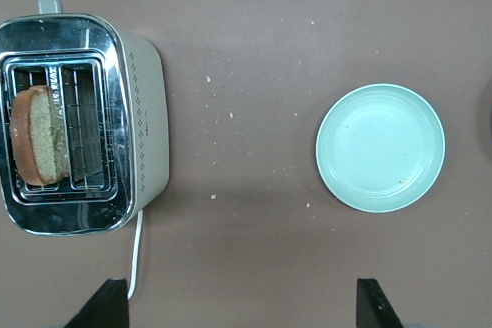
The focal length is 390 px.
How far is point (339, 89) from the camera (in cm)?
60.1
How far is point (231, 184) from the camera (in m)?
0.616
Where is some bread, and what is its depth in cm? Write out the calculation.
Pixel: (37, 128)
Edges: (31, 87), (44, 184)
Apparent size = sqrt((44 - 31)**2 + (184 - 87)**2) = 98 px
Real size ~ 10.1 cm
Distance = focal length * real size / apparent size = 390 * 10.1 / 98 = 40.2 cm
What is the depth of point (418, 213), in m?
0.622
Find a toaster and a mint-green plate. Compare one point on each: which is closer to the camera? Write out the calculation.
Toaster: pixel (101, 71), depth ~ 41.6 cm
Mint-green plate: pixel (381, 136), depth ~ 60.1 cm
Comparison: 41.6 < 60.1
Closer: toaster
